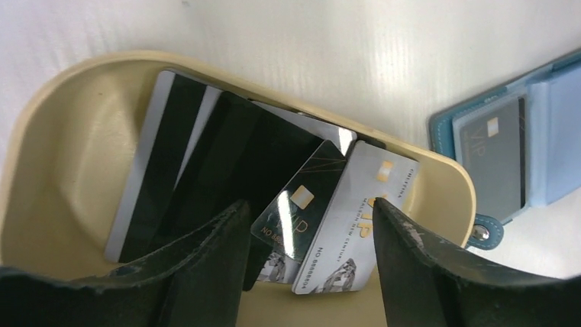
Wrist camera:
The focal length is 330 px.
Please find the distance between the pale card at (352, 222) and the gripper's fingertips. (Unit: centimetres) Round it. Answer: The fingertips are 4 cm from the pale card at (352, 222).
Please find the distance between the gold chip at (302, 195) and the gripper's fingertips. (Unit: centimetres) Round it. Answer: The fingertips are 1 cm from the gold chip at (302, 195).
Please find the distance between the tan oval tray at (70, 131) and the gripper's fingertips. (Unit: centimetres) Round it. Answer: The fingertips are 10 cm from the tan oval tray at (70, 131).
